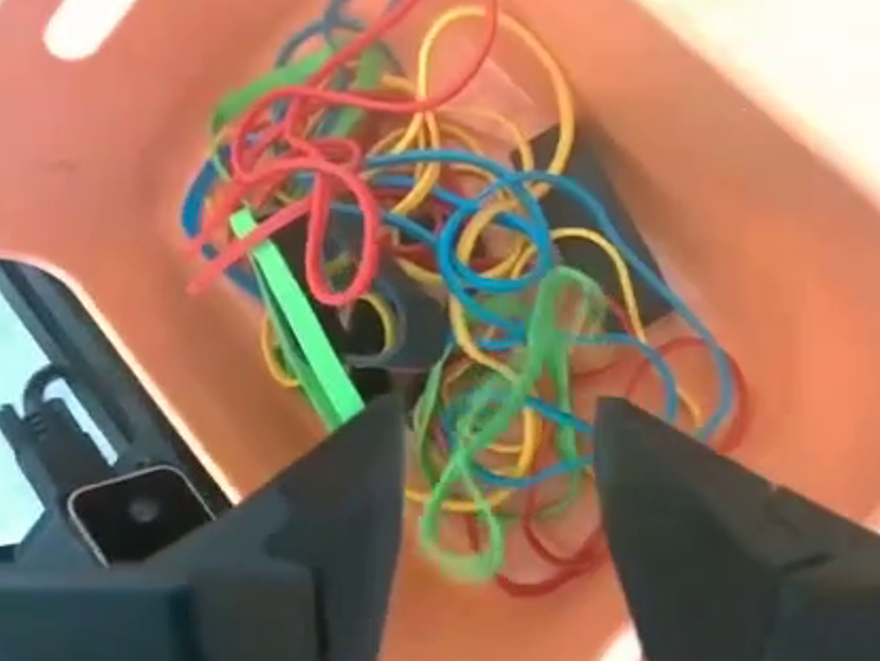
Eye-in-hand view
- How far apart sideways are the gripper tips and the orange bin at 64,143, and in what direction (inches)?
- 4.5 in to the left
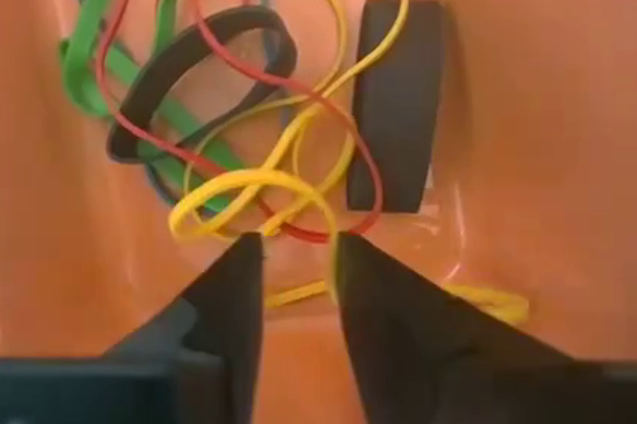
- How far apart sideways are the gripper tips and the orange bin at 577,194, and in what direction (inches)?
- 2.0 in to the right
